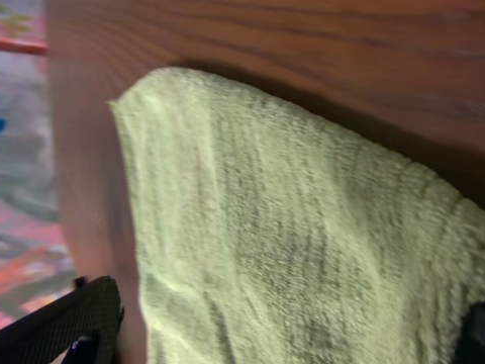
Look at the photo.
The side-to-side move that centers the gripper on the green cloth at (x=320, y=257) is 18 millimeters to the right.
In the gripper's forward direction, the gap from the tips to the green cloth measures 33 millimeters.
